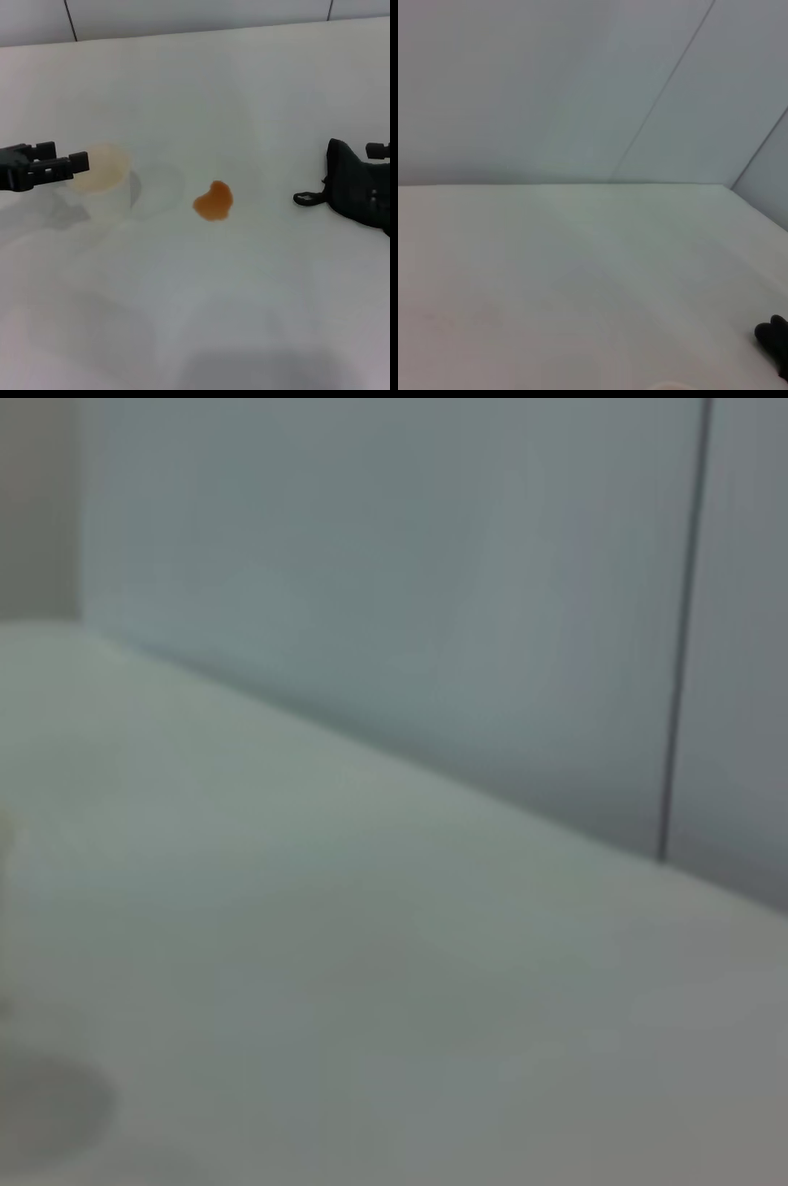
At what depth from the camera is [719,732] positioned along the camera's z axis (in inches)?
25.16

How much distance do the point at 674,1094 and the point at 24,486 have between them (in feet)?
2.865

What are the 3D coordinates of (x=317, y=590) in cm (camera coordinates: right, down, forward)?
(-3.5, -9.2, 80.1)

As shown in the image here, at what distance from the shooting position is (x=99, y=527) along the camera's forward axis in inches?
36.87

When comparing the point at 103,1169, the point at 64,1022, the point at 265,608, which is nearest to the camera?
the point at 103,1169

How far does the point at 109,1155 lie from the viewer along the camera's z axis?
42.8cm

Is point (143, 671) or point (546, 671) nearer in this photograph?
point (546, 671)

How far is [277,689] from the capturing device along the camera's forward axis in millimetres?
839

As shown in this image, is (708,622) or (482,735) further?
(482,735)

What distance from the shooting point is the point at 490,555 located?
71.0 cm

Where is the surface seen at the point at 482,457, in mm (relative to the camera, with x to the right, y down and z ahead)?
(34, -132, 703)

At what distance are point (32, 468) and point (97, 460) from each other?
310 millimetres

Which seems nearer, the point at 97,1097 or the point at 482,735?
the point at 97,1097

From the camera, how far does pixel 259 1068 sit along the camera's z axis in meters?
0.478

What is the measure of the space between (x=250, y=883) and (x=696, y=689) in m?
0.175

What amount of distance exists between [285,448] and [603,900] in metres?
0.294

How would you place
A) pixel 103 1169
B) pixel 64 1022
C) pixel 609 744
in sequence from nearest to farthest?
pixel 103 1169, pixel 64 1022, pixel 609 744

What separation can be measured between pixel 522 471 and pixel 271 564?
0.174m

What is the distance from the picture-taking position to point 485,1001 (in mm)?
529

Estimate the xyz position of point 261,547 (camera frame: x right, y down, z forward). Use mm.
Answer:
(-62, -115, 826)

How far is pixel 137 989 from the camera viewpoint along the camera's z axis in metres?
0.518

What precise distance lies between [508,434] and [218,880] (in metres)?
0.215

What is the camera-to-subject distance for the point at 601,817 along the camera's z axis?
2.266 ft
